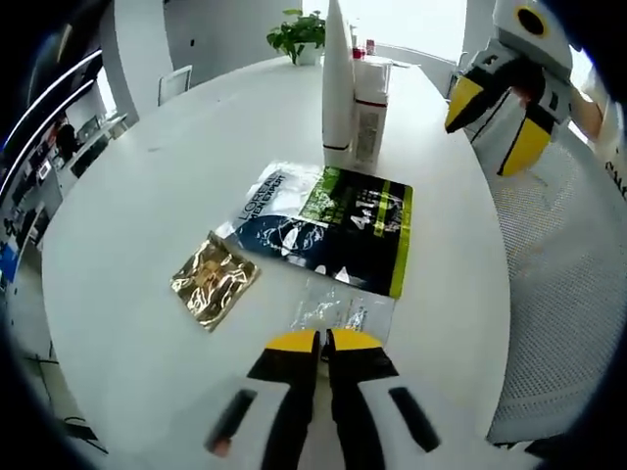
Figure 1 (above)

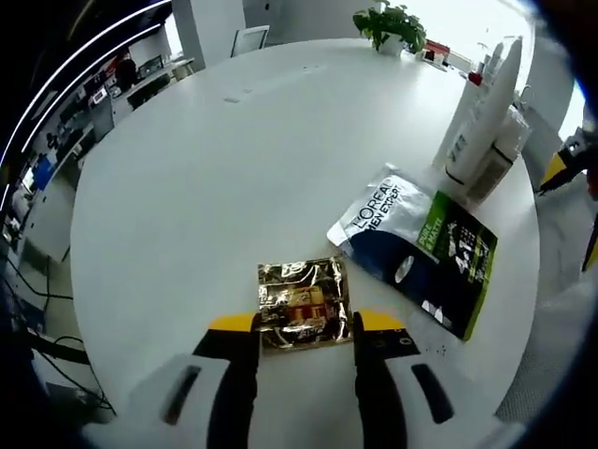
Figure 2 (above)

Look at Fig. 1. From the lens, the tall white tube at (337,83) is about 5 in away.
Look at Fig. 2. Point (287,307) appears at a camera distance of 5 in.
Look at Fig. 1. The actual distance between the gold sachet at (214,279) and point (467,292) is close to 8 in.
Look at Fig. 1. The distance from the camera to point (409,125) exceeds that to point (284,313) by 6 in.
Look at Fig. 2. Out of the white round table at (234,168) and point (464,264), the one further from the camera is the white round table at (234,168).
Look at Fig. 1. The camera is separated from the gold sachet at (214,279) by 6 in.
